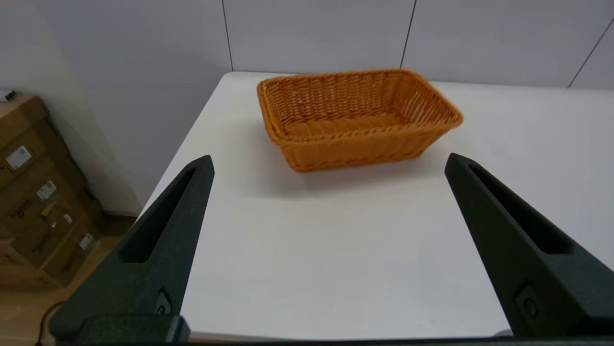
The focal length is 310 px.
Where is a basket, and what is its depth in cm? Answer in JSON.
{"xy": [354, 118], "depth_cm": 60.9}
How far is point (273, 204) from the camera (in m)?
0.440
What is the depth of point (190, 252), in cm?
9.4
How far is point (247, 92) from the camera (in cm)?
67.8
